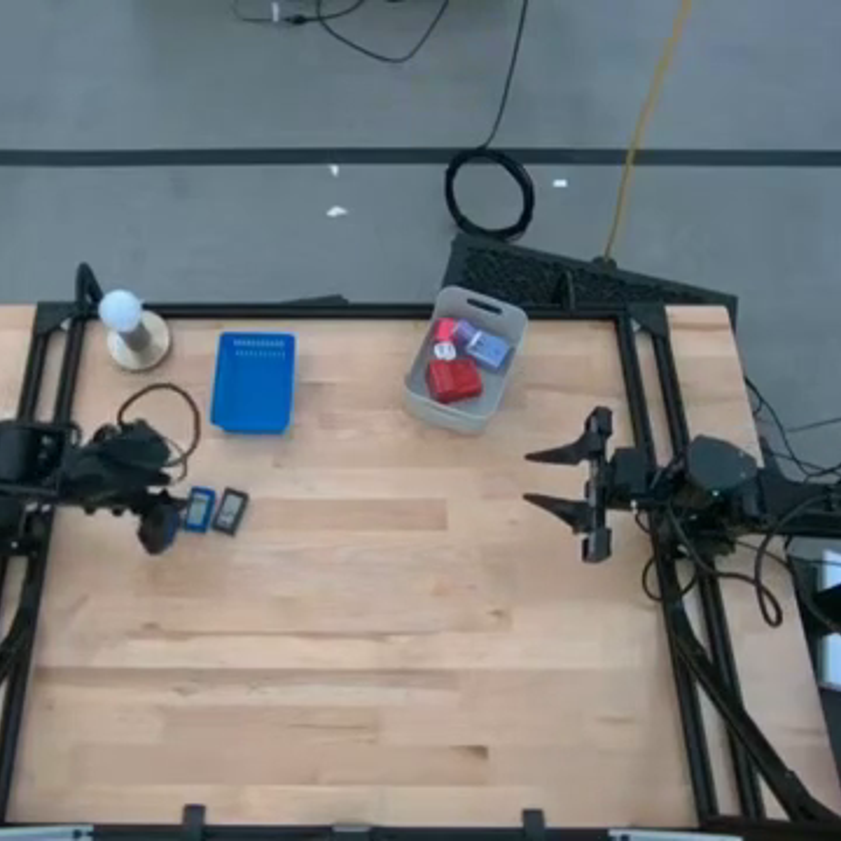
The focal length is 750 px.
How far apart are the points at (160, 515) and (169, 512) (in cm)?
1.1
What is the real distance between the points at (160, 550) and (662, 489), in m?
0.583
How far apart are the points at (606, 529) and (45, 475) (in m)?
0.609
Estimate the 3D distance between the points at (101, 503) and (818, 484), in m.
0.829
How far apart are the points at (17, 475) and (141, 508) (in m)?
0.164
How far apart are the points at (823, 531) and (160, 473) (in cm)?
82.8
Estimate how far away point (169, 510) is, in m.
0.858
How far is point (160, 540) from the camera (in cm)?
84.7
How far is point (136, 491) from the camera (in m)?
0.874
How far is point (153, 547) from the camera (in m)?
0.851
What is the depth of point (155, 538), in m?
0.846
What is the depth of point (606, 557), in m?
0.831
